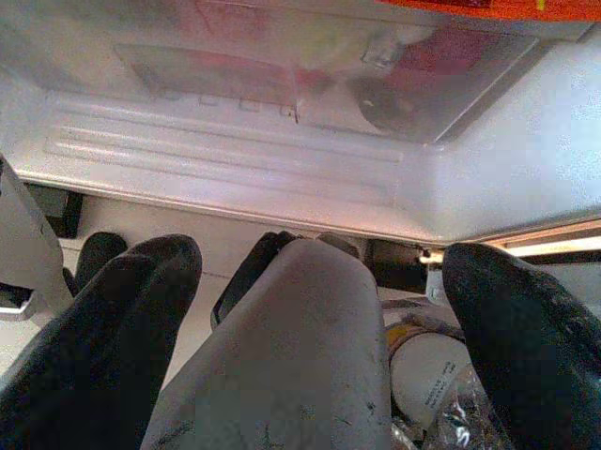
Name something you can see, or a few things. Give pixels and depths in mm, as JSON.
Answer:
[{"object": "pale grey rounded form", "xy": [290, 366], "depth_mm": 105}]

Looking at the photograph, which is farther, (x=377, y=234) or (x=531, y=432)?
(x=377, y=234)

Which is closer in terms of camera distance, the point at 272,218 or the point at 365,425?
the point at 365,425

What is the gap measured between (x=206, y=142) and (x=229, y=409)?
0.415 metres

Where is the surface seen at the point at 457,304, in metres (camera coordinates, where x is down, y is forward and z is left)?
(0.021, 0.096, -0.040)

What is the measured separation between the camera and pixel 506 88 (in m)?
0.314

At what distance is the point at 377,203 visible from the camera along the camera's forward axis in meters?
0.460

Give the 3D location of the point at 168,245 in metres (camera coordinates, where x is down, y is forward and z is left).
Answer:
(0.006, 0.088, 0.031)

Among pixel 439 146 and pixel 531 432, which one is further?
pixel 439 146

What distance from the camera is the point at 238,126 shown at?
462mm

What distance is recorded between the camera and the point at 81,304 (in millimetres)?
64

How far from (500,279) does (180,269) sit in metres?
0.070

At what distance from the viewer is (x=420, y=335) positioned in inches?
12.09

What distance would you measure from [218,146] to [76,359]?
42.9 centimetres

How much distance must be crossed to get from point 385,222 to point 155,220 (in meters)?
0.305

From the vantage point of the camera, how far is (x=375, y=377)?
0.368 ft

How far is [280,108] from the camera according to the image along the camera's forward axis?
45.6 cm

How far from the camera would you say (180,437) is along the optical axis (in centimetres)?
8.3
